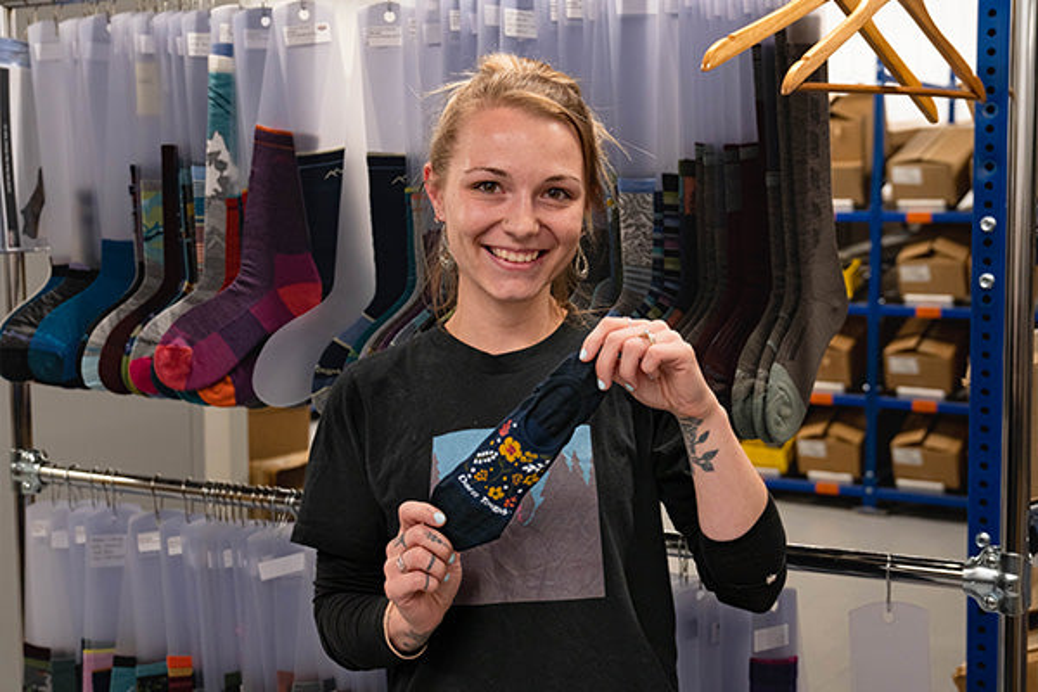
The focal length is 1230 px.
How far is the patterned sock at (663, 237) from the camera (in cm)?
200.8
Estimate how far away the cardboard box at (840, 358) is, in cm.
637.9
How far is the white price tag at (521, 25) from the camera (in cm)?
205.3
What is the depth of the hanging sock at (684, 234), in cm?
200.6
